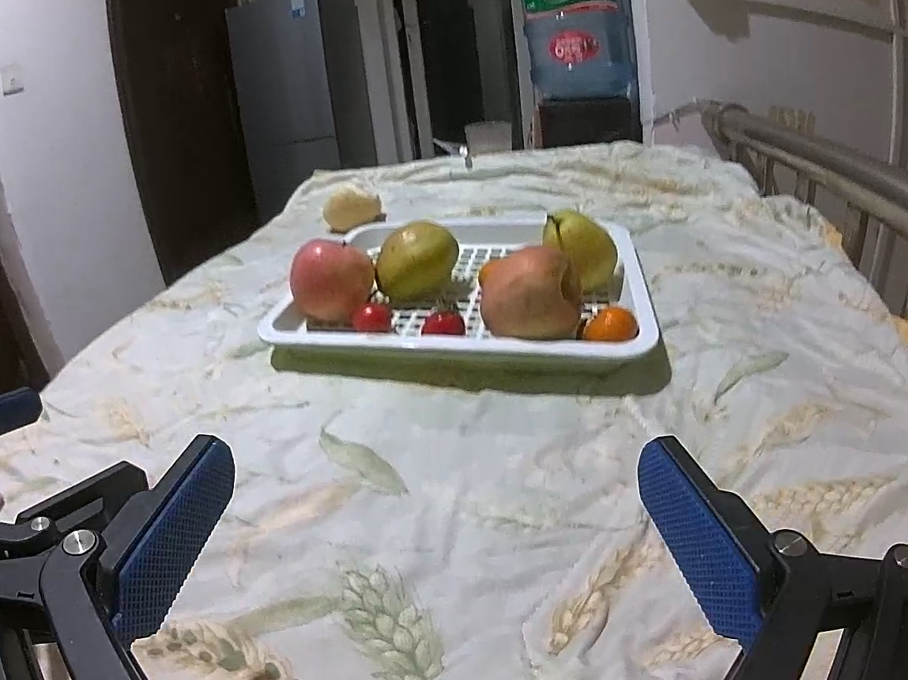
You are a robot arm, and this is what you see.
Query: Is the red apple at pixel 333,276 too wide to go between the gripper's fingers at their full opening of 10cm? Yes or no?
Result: no
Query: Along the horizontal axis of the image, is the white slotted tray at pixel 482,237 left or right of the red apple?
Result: right
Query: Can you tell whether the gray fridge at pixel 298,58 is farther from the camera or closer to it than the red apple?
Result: farther
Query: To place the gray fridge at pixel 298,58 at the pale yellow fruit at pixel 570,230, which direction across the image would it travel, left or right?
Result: right
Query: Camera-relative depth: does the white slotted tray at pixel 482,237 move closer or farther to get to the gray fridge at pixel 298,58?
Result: farther
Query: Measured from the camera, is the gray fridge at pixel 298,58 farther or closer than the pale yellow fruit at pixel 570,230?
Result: farther
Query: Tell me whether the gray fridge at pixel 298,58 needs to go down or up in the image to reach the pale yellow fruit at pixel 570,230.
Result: down
